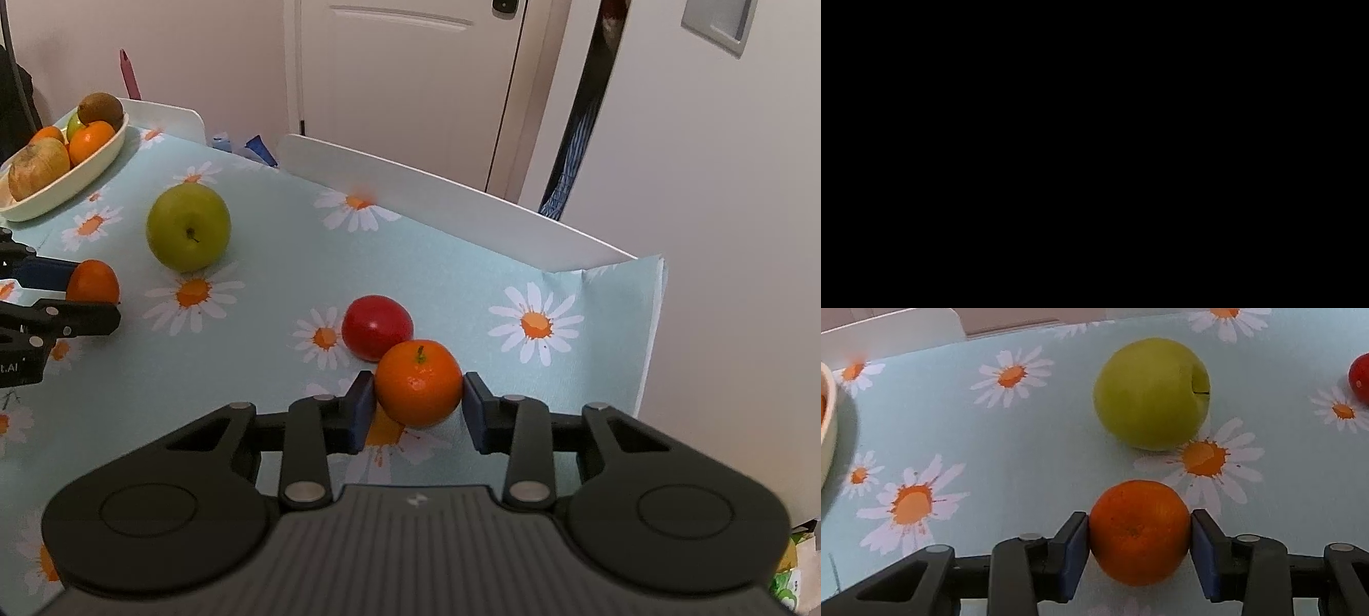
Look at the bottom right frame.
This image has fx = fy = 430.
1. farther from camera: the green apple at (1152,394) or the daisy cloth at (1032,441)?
I think the daisy cloth.
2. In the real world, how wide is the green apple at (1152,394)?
It's about 5.4 cm across.
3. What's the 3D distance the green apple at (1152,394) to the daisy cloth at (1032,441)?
That's roughly 7.8 cm.
